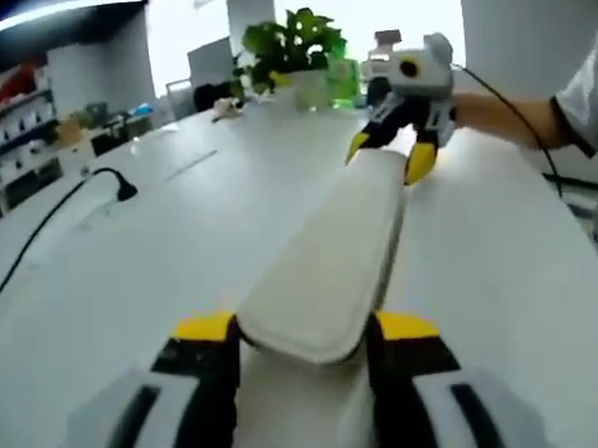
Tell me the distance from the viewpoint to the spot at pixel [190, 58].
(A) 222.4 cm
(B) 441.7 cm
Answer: A
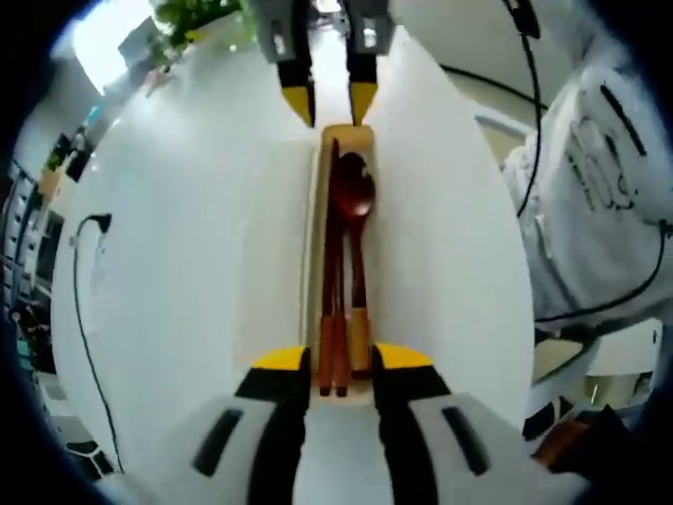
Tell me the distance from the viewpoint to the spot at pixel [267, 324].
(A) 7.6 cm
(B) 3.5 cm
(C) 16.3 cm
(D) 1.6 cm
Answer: C
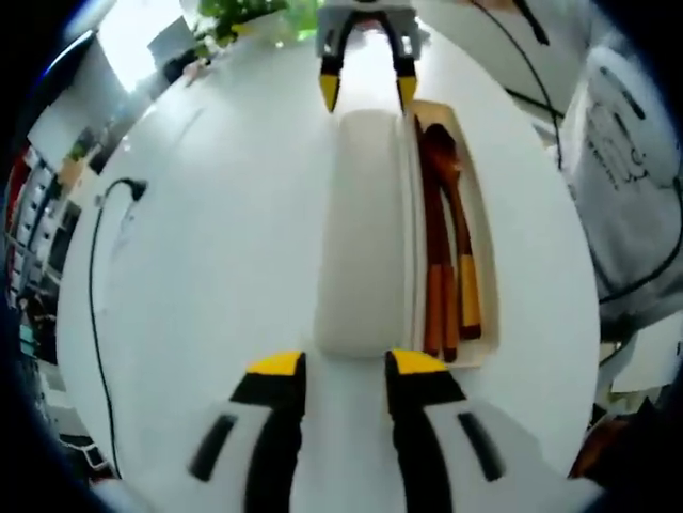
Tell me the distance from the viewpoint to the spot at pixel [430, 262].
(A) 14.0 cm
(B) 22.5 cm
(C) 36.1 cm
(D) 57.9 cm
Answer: A
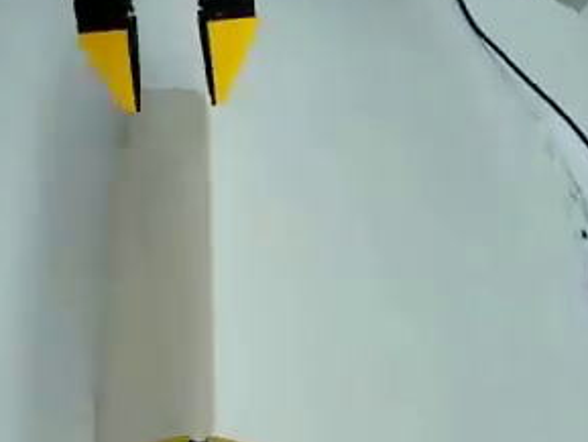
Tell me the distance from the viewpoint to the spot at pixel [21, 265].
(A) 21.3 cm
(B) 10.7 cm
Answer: A
